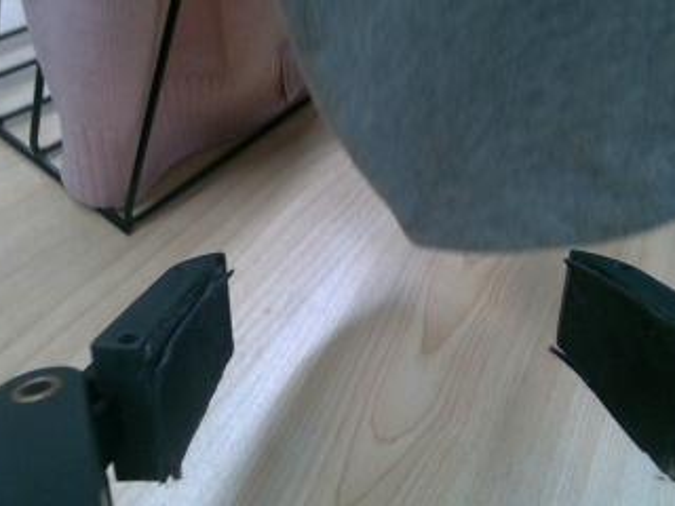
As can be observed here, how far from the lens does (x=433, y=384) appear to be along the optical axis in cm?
18.7

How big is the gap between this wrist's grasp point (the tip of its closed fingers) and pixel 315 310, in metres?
0.090

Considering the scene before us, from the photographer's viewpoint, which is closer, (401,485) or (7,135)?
(401,485)

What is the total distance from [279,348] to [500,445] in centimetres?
9.5

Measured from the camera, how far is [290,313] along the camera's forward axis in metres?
0.197

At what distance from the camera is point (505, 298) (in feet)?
0.718

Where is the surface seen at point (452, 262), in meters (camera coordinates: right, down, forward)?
(0.057, 0.005, 0.227)

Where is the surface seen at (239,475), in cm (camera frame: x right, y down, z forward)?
(-3.4, 7.7, 15.8)

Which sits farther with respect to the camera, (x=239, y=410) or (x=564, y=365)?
(x=564, y=365)

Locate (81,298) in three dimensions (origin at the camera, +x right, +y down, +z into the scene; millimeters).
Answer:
(-103, 18, 186)

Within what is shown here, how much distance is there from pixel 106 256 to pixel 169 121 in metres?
0.067

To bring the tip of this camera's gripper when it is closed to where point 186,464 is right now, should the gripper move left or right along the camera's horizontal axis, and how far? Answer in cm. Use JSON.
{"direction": "left", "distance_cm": 6.4}

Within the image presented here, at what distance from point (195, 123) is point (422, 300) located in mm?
138

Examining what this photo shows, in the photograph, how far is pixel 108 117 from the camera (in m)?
0.175

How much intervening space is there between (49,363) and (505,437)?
175 mm

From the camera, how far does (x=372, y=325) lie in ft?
0.653

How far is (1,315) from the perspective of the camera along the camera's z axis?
177 millimetres

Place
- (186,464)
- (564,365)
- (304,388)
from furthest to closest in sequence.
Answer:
(564,365), (304,388), (186,464)

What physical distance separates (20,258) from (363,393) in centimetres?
15.2

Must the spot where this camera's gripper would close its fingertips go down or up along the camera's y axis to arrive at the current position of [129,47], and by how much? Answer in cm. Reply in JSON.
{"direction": "up", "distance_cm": 7.9}

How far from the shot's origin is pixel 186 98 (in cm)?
20.8

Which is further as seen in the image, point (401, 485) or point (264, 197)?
point (264, 197)

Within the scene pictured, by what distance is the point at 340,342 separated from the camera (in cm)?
19.2

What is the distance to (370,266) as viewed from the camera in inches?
8.56

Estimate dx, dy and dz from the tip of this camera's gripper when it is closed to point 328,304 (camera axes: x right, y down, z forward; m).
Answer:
(-0.016, 0.015, 0.089)

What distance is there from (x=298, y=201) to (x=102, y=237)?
91 mm

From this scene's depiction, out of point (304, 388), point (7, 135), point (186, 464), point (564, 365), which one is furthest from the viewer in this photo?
point (7, 135)
